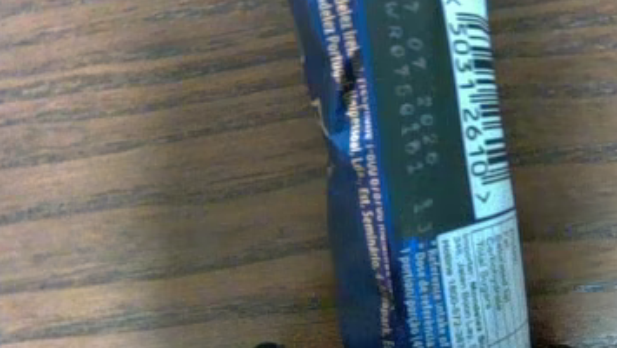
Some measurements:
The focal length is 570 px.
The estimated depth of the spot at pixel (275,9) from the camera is 98 mm.
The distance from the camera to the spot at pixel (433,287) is 64 mm.
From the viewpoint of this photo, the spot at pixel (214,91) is 102 mm away.
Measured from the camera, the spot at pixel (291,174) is 99 mm away.
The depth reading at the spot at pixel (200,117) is 102 mm.
